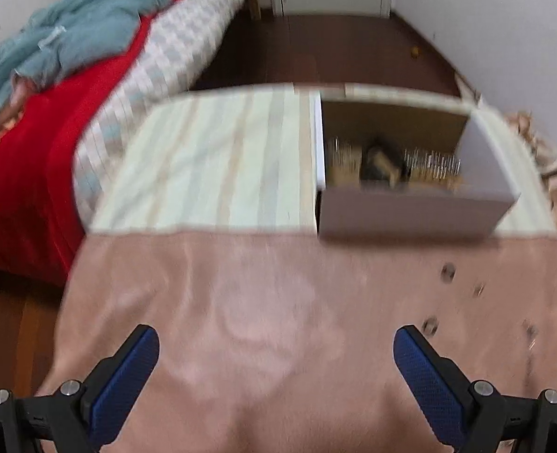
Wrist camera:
Tell me how far into the scene the point at column 300, row 105 sits, measured from the camera. Tell me briefly.
35.7 cm from the camera.
Tell me the distance from the camera to the point at column 344, row 76. Tell me briefly.
Looks like 119.4 cm.
Tell me how far into the scene the point at column 110, row 331 sits, measured from the camera. Answer in a sentence.
I'd say 21.3 cm.
the point at column 283, row 443 or the point at column 249, row 110 nearer to camera
Tell me briefly.
Should be the point at column 283, row 443.
